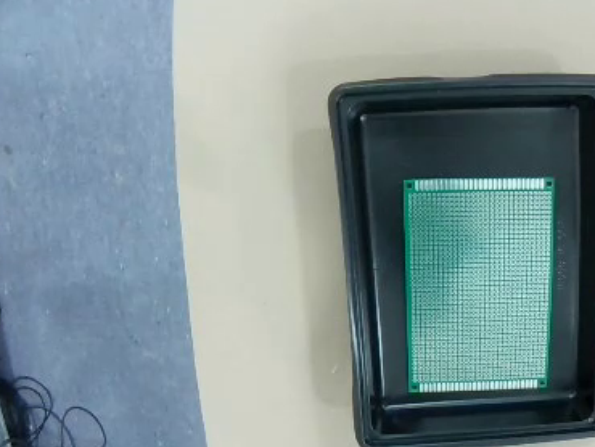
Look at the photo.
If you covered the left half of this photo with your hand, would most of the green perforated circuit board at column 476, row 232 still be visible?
yes
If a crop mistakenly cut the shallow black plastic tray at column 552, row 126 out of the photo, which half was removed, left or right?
right
